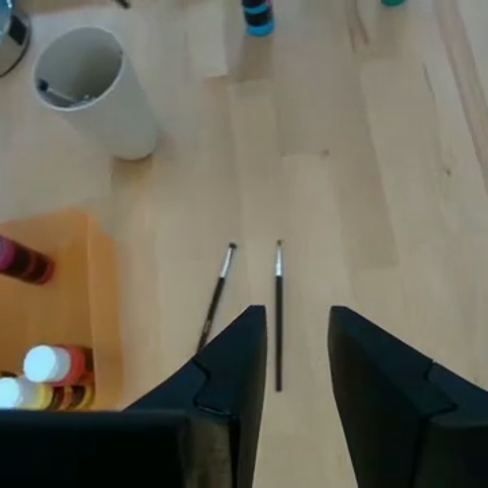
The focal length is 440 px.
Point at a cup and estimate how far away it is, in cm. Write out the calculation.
Pixel: (86, 82)
Endpoints: (63, 116), (137, 79)
Span in pixels = √((137 - 63)² + (116 - 79)²) = 83 px
Physical span ≈ 7.2 cm
Depth = focal length · physical span / span in pixels = 440 · 7.2 / 83 = 38.2 cm
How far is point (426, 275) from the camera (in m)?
0.401
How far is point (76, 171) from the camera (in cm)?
49.0
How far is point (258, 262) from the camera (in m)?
0.429
